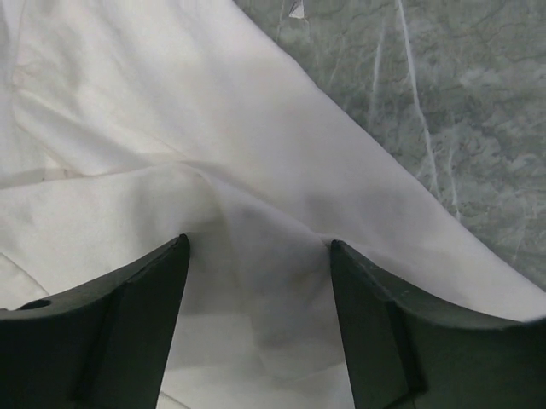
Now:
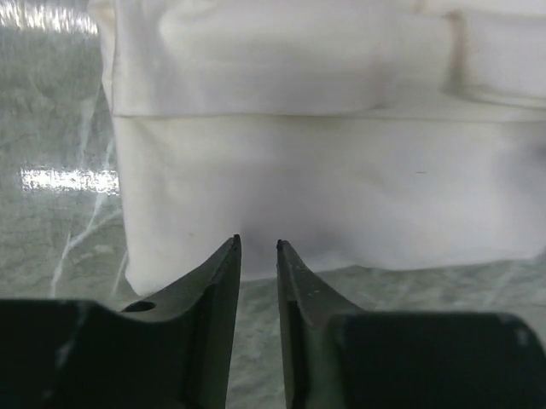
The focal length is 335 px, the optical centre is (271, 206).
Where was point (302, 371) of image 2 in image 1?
on the gripper
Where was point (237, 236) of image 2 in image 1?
moved
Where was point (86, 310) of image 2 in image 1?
on the gripper
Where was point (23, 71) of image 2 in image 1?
out of view
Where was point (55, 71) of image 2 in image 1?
out of view
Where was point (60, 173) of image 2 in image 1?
out of view
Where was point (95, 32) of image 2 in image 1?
out of view
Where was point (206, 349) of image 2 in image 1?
on the gripper
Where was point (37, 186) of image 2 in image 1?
out of view
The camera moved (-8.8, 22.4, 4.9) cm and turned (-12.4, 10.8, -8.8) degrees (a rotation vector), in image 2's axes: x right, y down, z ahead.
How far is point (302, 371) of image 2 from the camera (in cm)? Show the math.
In image 1: it moves with the camera, so can't triangulate
Estimated depth ≈ 5.9 cm
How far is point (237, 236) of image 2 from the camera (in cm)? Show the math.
In image 1: it moved, so can't triangulate
Estimated depth ≈ 15.6 cm
